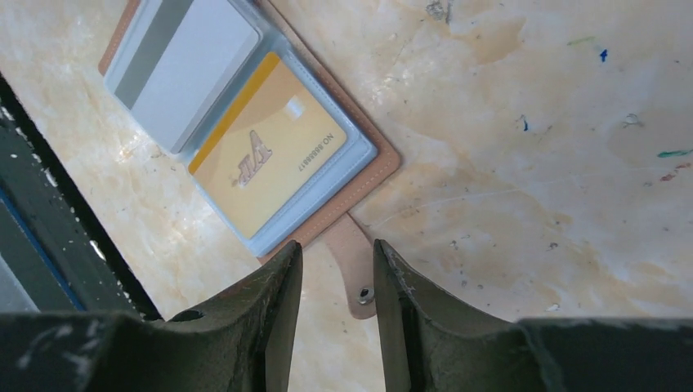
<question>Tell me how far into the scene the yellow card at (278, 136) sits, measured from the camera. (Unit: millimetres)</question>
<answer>about 170 mm</answer>
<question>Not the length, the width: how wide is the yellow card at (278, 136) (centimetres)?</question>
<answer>about 5.3 cm</answer>
